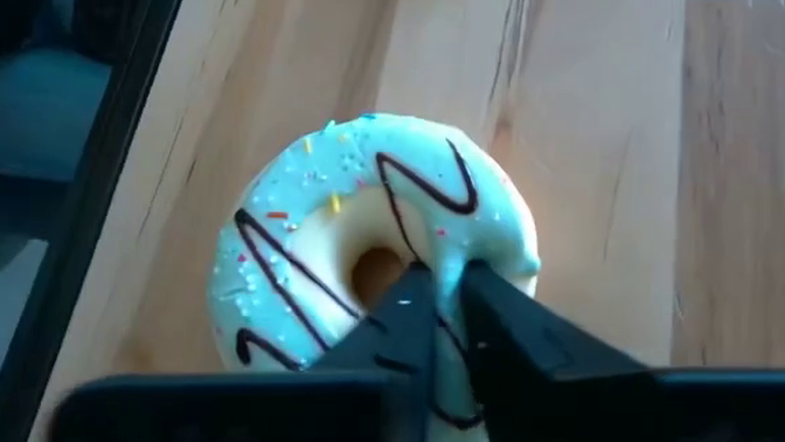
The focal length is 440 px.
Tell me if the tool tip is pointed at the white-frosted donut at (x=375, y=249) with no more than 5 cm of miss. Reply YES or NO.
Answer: YES
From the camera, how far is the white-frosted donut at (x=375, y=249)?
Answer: About 10.7 cm
